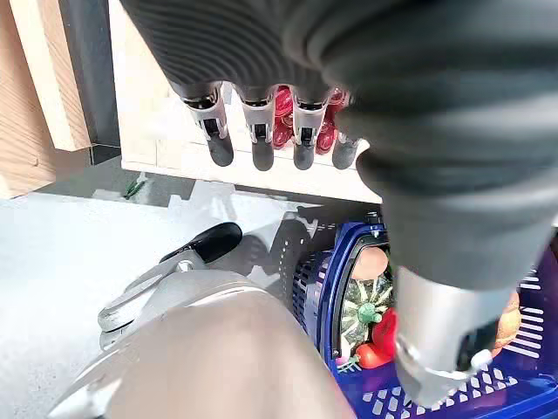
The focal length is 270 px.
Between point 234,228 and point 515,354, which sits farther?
point 234,228

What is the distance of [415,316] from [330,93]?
96 millimetres

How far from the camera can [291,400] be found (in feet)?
0.361

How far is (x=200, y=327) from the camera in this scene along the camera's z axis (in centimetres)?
14.7

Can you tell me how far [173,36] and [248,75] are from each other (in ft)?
0.069

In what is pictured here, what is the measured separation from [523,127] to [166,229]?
26.04 inches

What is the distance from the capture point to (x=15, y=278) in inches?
21.32

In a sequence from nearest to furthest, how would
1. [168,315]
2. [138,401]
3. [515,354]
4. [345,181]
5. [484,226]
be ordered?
[484,226] < [138,401] < [168,315] < [345,181] < [515,354]

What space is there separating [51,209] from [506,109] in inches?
28.58

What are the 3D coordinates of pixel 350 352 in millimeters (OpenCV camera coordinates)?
(127, 243, 530)

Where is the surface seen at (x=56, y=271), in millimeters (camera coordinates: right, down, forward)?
(-471, 94, 566)

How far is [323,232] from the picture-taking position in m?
0.743

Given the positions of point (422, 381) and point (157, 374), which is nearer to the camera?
point (422, 381)

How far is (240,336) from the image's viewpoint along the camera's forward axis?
13.6cm

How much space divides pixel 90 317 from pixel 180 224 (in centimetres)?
26.9

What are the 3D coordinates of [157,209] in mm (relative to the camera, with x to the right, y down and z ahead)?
(-287, -39, 619)

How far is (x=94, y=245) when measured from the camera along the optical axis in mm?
585

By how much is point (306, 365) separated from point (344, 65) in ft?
0.417

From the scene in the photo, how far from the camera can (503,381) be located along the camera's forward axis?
1.510ft

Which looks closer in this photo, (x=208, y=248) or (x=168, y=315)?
(x=168, y=315)

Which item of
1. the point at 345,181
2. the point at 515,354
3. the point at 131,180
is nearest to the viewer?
the point at 345,181

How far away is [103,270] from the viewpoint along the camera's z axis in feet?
1.943

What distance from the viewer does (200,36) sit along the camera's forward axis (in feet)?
0.210
